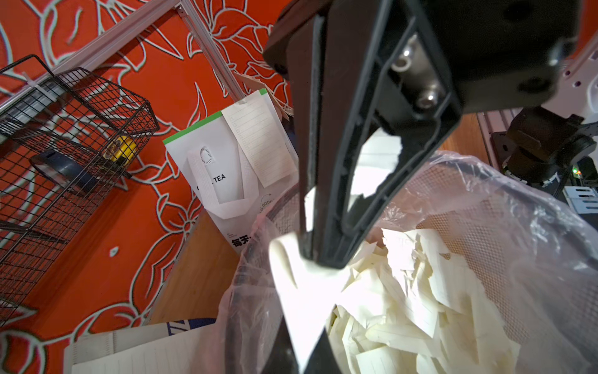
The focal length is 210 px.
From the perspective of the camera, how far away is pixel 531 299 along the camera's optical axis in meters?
0.144

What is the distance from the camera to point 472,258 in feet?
0.676

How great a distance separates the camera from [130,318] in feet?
1.598

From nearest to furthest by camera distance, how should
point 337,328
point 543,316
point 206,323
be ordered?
point 543,316, point 337,328, point 206,323

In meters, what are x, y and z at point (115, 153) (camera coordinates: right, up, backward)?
(-0.319, 0.044, -0.355)

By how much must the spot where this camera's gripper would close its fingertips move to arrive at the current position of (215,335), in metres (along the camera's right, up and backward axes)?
(-0.064, -0.056, -0.059)

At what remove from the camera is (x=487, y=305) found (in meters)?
0.190

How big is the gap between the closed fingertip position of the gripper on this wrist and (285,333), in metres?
0.029

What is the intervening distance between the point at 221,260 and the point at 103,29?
0.534 m

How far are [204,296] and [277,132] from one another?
0.387 metres

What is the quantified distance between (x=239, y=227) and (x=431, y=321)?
1.095 ft

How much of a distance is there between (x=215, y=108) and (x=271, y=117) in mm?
468

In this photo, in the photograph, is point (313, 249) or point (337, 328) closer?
point (313, 249)

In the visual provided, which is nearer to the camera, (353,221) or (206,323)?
(353,221)

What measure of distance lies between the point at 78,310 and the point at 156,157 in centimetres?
32.8

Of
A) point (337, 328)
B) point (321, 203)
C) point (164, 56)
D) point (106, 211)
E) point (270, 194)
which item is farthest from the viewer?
point (164, 56)

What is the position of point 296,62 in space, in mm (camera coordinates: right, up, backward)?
(-2, 41, -78)

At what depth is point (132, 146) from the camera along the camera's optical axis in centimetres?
36.6

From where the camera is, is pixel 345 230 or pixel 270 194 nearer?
pixel 345 230

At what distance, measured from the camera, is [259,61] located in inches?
27.26

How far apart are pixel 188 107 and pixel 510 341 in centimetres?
76.1

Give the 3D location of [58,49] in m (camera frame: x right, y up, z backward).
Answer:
(-0.447, 0.225, -0.383)

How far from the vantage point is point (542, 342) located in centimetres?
14.6

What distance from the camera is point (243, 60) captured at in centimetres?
70.0

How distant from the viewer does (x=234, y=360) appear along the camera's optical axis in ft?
0.468

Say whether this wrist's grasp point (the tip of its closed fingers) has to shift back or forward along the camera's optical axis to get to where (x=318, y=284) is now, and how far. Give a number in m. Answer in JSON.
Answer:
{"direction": "back", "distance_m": 0.022}

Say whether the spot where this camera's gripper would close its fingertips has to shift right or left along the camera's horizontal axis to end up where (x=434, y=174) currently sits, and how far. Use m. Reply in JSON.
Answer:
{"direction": "right", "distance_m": 0.110}
